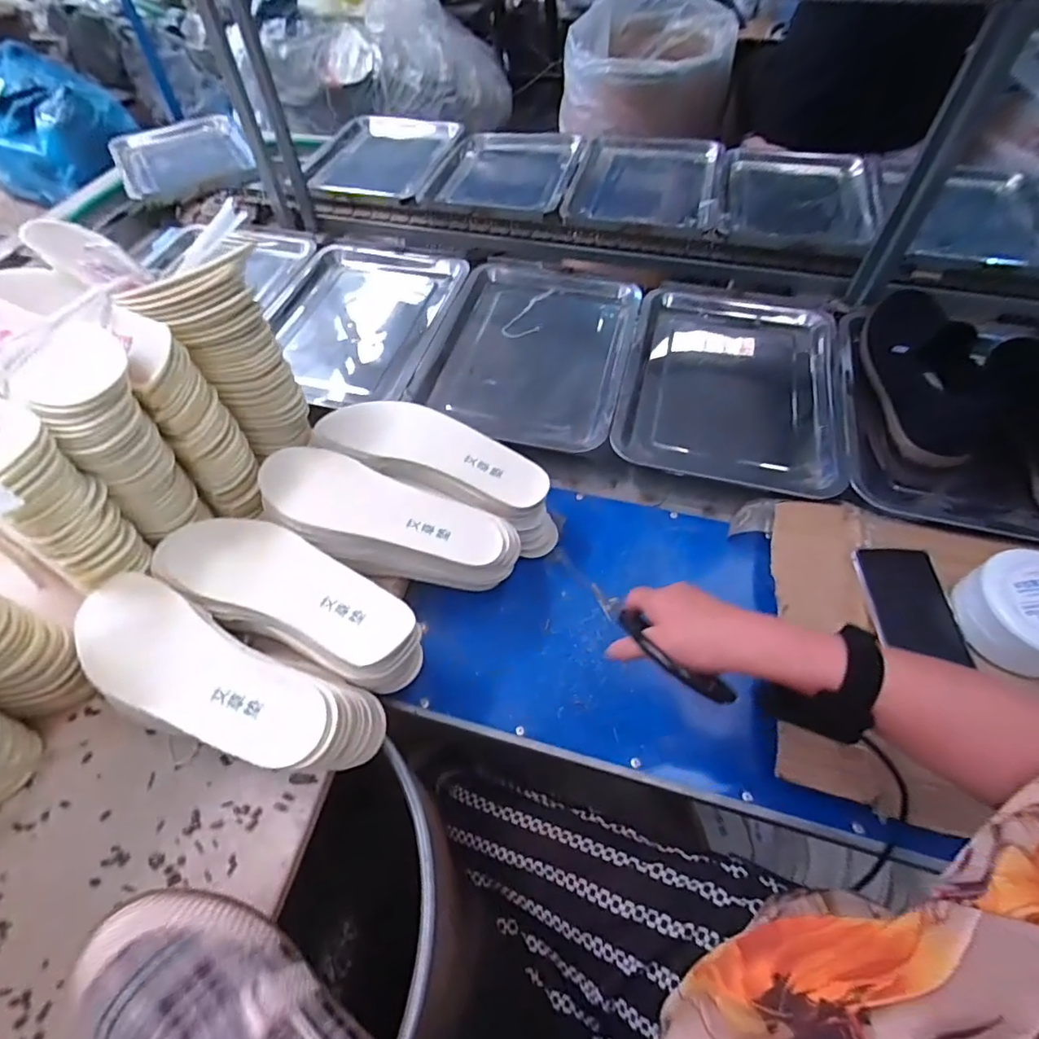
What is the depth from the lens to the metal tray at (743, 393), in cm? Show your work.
Edges: (621, 384), (846, 427)
Actual size across the line of sight ≈ 30.8 cm
Size in the image = √((846 − 621)² + (427 − 384)²) = 229 px
Focal length ≈ 540 px
Depth = focal length × actual size ÷ size in the image = 540 × 30.8 ÷ 229 = 72.6 cm
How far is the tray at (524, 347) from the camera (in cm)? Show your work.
Edges: (430, 344), (619, 390)
Actual size across the line of sight ≈ 27.2 cm
Size in the image = √((619 − 430)² + (390 − 344)²) = 195 px
Depth = focal length × actual size ÷ size in the image = 540 × 27.2 ÷ 195 = 75.3 cm
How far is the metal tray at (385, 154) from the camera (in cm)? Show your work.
Edges: (307, 184), (462, 128)
Actual size across the line of sight ≈ 34.0 cm
Size in the image = √((462 − 307)² + (184 − 128)²) = 165 px
Depth = focal length × actual size ÷ size in the image = 540 × 34.0 ÷ 165 = 111.3 cm
